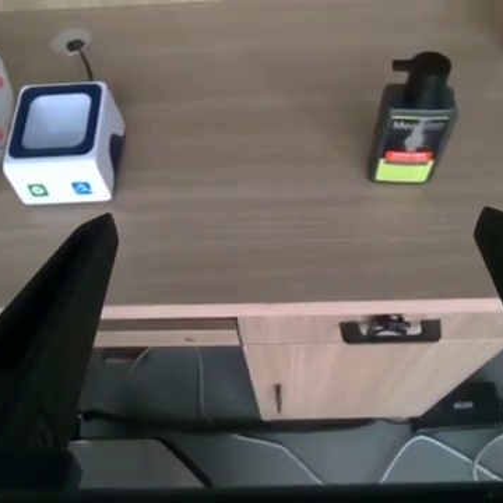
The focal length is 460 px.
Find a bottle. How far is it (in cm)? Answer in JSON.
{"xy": [417, 111], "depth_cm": 38.4}
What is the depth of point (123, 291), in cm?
42.0
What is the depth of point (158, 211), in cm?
46.5
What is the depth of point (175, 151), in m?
0.507
